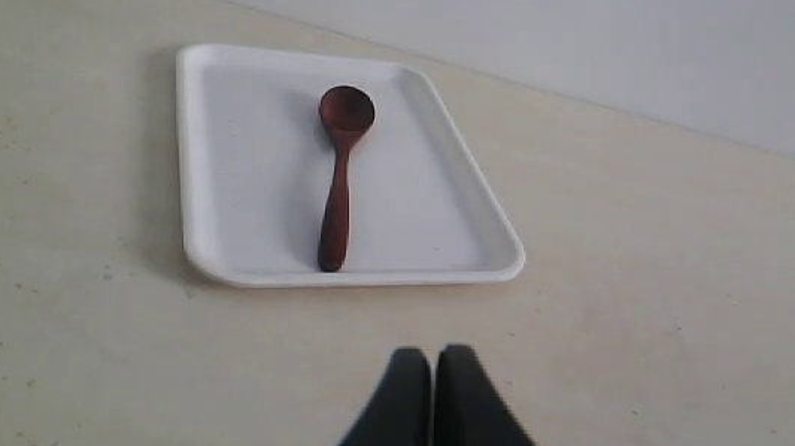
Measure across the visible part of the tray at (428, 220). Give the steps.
True size ≈ 19.8 cm
Edge pixels: (181, 165), (476, 165)
Size in the image = 476 − 181 = 295 px
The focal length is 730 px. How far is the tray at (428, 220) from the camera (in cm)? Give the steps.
Distance = focal length × true size ÷ size in the image = 730 × 19.8 ÷ 295 = 49.0 cm
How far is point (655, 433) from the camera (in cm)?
37.7
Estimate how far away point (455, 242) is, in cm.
45.9
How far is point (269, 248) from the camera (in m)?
0.408
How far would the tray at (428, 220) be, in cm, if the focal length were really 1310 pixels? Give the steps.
Distance = focal length × true size ÷ size in the image = 1310 × 19.8 ÷ 295 = 87.9 cm
